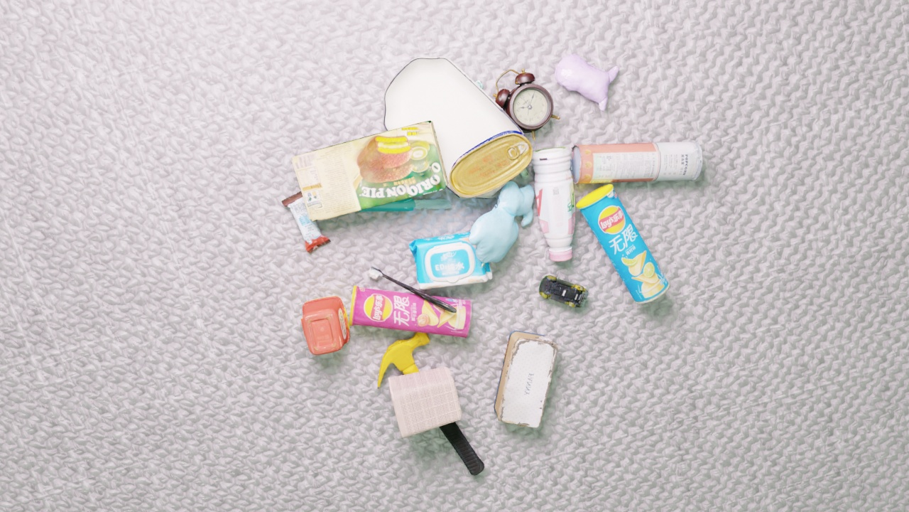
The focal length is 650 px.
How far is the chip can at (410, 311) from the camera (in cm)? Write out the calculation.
Opposite edges: (351, 305), (471, 319)
Real span across the line of sight ≈ 21.4 cm
Apparent span = √((471 - 351)² + (319 - 305)²) = 121 px
Distance from the camera = focal length · real span / apparent span = 650 · 21.4 / 121 = 115.0 cm
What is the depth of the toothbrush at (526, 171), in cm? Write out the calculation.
Opposite edges: (482, 80), (523, 183)
Real span across the line of sight ≈ 19.2 cm
Apparent span = √((523 - 482)² + (183 - 80)²) = 111 px
Distance from the camera = focal length · real span / apparent span = 650 · 19.2 / 111 = 112.4 cm
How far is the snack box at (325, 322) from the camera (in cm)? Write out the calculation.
Opposite edges: (319, 298), (330, 352)
Real span across the line of sight ≈ 9.8 cm
Apparent span = √((330 - 319)² + (352 - 298)²) = 55 px
Distance from the camera = focal length · real span / apparent span = 650 · 9.8 / 55 = 115.8 cm
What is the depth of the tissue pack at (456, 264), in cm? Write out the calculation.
Opposite edges: (416, 274), (489, 264)
Real span across the line of sight ≈ 13.0 cm
Apparent span = √((489 - 416)² + (274 - 264)²) = 74 px
Distance from the camera = focal length · real span / apparent span = 650 · 13.0 / 74 = 114.2 cm
